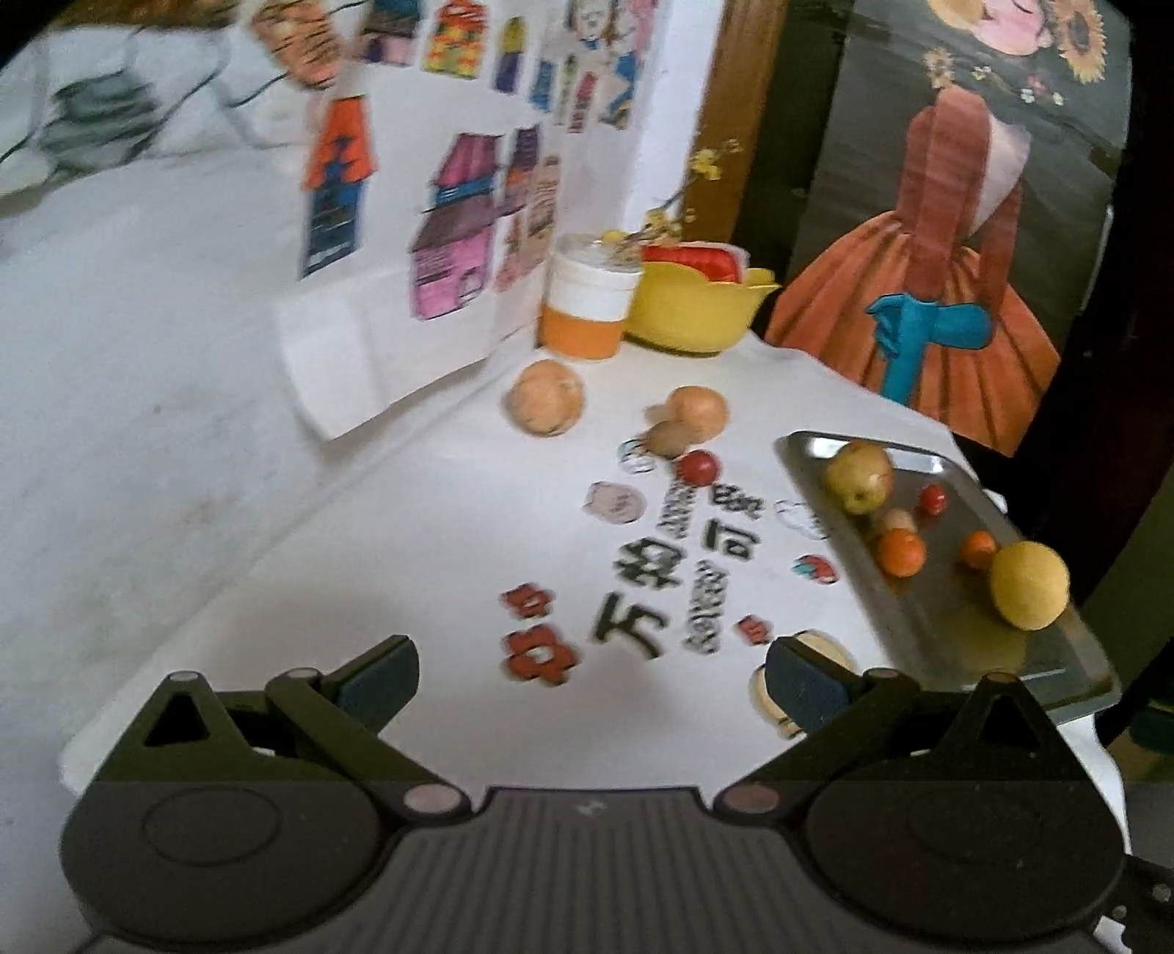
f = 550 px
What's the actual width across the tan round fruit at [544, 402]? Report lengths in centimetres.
4.8 centimetres
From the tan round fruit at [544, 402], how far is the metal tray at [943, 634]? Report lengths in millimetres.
291 millimetres
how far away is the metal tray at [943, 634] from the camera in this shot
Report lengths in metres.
0.273 metres
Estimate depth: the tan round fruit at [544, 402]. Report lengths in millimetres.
342 millimetres
